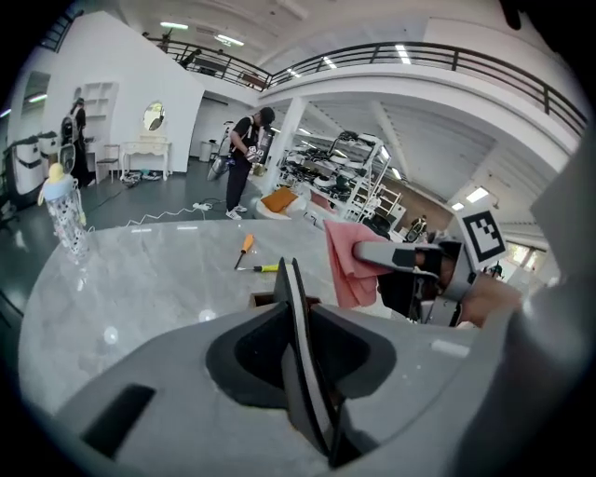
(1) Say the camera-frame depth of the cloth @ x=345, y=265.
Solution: 17.7 cm
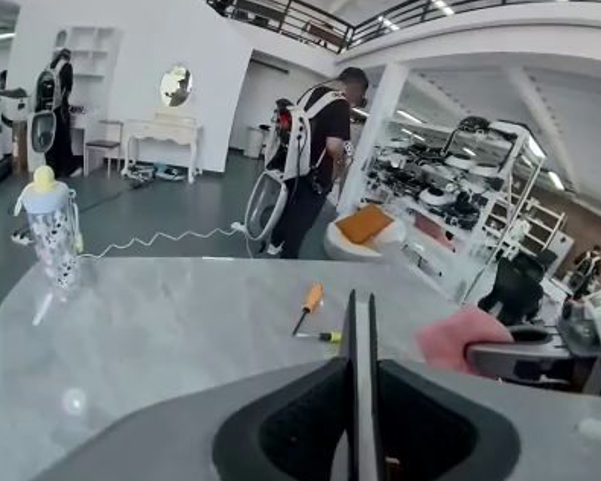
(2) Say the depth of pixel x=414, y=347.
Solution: 46.4 cm
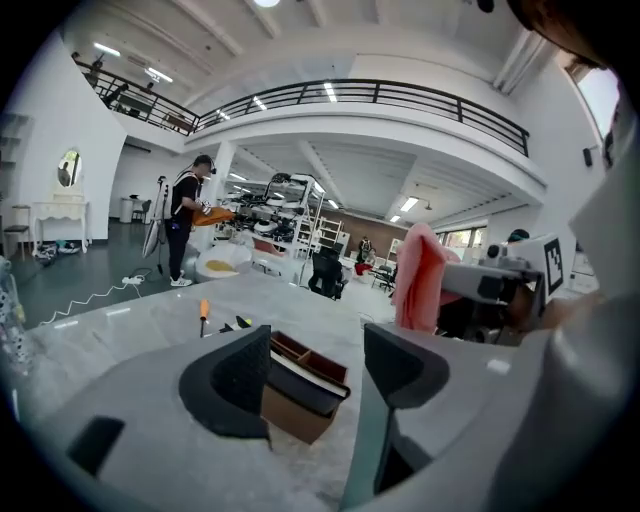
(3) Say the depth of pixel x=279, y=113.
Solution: 185.2 cm
